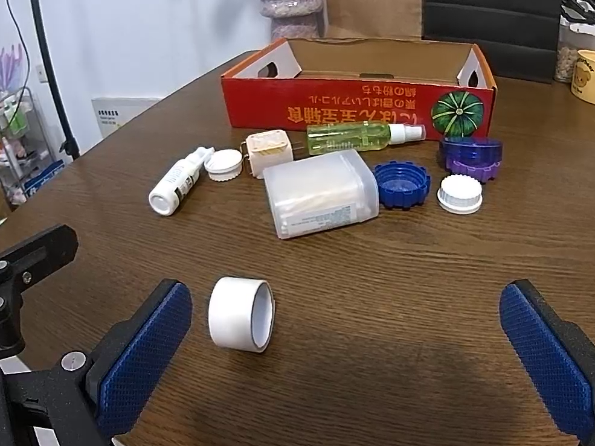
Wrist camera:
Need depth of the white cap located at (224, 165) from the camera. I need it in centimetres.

36.1 cm or so.

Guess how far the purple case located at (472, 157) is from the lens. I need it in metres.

0.338 m or so.

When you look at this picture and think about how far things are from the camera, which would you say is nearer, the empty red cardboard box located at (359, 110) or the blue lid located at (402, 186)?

Going with the blue lid.

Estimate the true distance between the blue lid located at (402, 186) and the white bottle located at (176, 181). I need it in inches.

Around 8.2 in.

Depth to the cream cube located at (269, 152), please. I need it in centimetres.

That's 35.4 cm.

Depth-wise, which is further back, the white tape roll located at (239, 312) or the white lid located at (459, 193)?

Probably the white lid.

